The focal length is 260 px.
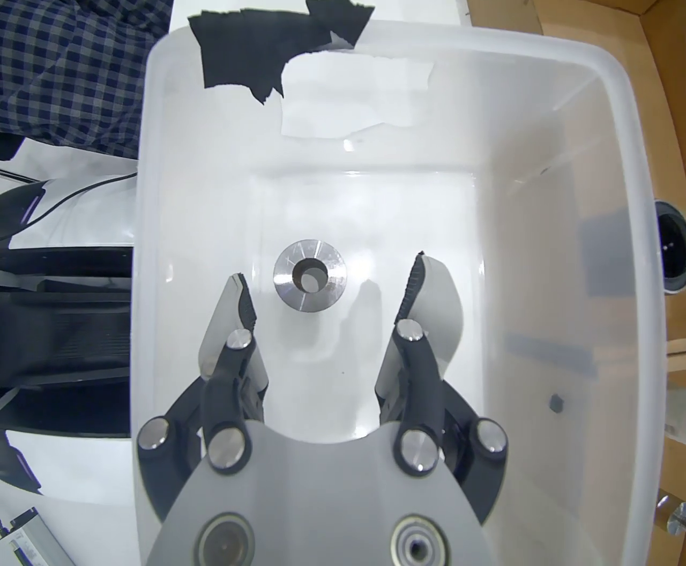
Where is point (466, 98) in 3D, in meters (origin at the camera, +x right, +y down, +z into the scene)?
(0.066, -0.087, 0.121)

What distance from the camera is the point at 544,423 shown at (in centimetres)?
13.2

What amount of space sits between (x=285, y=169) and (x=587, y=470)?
0.795ft

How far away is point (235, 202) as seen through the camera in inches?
7.26

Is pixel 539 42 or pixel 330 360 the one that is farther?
pixel 330 360

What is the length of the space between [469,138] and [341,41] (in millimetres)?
101

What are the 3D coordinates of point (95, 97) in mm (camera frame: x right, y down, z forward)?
(-335, -250, 333)

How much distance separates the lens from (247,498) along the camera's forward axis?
50 mm

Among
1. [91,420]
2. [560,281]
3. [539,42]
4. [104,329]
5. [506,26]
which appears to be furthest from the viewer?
[104,329]

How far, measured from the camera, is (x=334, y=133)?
149 mm

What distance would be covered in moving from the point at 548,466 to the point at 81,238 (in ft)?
2.051

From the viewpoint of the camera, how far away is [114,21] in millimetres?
325

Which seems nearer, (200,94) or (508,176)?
(200,94)

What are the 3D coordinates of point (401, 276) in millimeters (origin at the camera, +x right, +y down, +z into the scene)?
(49, 2, 184)

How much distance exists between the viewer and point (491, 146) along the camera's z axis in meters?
0.161

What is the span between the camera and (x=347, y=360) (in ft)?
0.591

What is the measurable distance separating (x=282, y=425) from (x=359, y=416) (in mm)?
54

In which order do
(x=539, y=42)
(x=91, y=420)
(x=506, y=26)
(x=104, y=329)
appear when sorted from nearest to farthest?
(x=539, y=42) < (x=506, y=26) < (x=91, y=420) < (x=104, y=329)

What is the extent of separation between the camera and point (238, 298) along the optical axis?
10.3 cm

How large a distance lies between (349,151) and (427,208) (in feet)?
0.232

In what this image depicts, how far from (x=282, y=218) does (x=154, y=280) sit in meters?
0.110

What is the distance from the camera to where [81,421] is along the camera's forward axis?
410mm

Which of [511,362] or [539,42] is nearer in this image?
[539,42]
